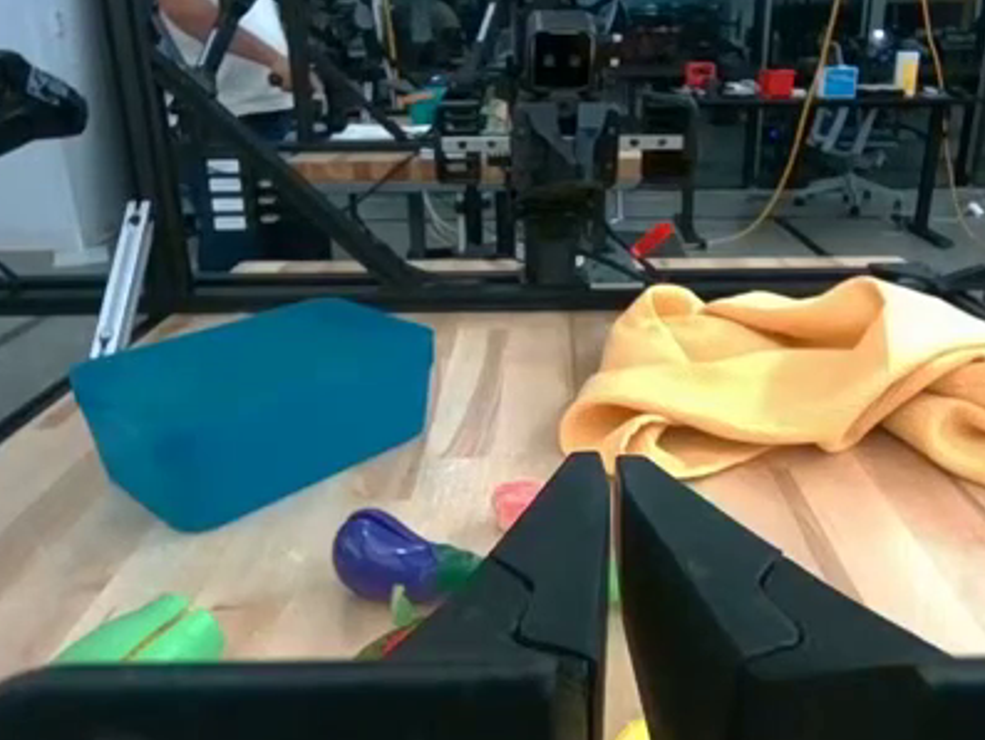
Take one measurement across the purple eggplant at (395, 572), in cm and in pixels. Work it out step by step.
True size: about 3.1 cm
Opposite edges: (382, 600), (413, 535)
Size in the image = sqrt((413 - 382)^2 + (600 - 535)^2) = 72 px
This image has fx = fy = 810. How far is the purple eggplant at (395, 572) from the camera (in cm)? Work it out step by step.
Depth = focal length * true size / size in the image = 810 * 3.1 / 72 = 34.9 cm
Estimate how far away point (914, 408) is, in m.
0.49
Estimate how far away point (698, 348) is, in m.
0.60
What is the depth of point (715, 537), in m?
0.08
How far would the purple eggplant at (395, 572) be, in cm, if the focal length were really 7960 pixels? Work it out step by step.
Depth = focal length * true size / size in the image = 7960 * 3.1 / 72 = 342.7 cm
